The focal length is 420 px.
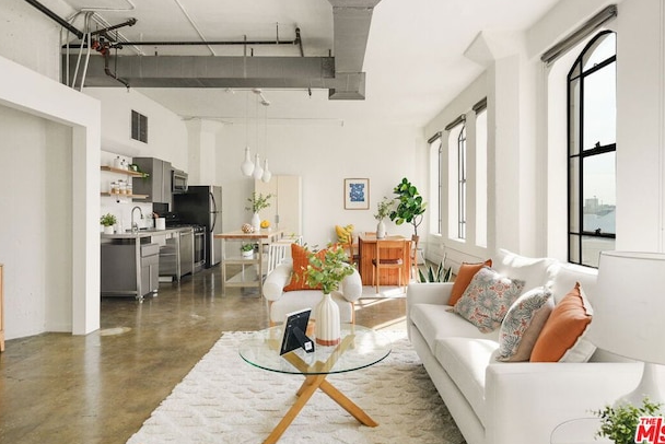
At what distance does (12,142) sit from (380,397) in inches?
162

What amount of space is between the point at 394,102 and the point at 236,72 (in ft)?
11.6

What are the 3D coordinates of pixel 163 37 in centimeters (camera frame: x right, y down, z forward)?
(-194, -212, 481)

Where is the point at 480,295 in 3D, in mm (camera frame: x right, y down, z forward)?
(1083, 538, 3031)

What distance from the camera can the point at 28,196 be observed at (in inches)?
164

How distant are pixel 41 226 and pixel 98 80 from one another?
175 centimetres

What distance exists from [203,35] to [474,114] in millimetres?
3953

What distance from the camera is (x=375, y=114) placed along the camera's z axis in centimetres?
851

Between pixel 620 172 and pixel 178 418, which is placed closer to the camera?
pixel 178 418

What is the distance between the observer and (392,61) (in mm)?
5372

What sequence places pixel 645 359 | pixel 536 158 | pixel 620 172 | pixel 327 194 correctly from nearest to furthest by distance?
1. pixel 645 359
2. pixel 620 172
3. pixel 536 158
4. pixel 327 194

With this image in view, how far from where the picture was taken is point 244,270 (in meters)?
7.29

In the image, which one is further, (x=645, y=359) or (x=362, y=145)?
(x=362, y=145)

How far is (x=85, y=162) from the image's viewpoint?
4.24 m

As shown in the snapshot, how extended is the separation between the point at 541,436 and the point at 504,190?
3.32 m

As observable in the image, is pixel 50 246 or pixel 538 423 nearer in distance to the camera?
pixel 538 423

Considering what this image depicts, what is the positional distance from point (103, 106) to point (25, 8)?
6.69 ft

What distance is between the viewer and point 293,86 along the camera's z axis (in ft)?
17.1

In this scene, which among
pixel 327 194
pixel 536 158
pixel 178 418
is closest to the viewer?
pixel 178 418

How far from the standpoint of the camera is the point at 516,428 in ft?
5.23

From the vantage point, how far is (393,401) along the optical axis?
2.72 meters

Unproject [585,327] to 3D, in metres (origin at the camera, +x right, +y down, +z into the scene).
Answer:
(1.08, 0.45, 1.76)

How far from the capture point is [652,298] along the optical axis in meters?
1.27
